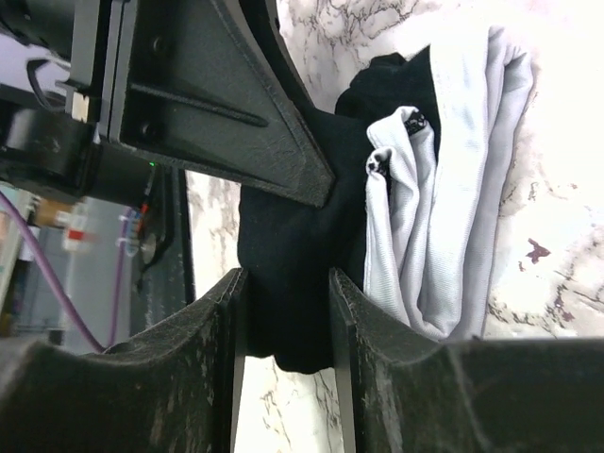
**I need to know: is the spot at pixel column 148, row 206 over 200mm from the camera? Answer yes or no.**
Yes.

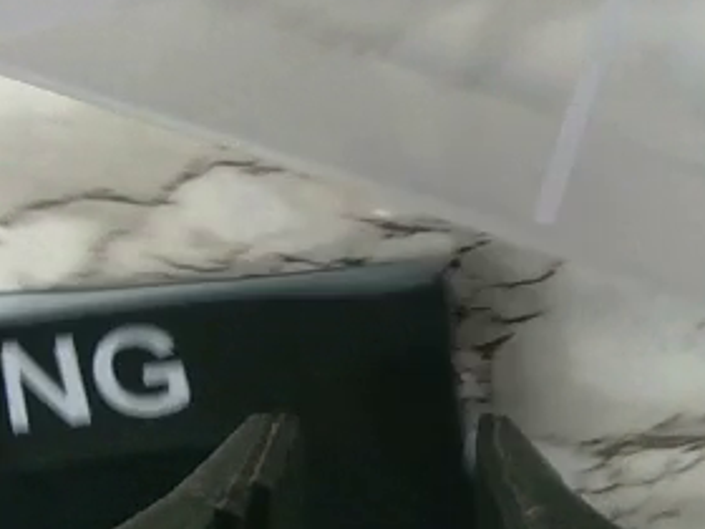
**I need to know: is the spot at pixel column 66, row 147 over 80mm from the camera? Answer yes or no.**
Yes.

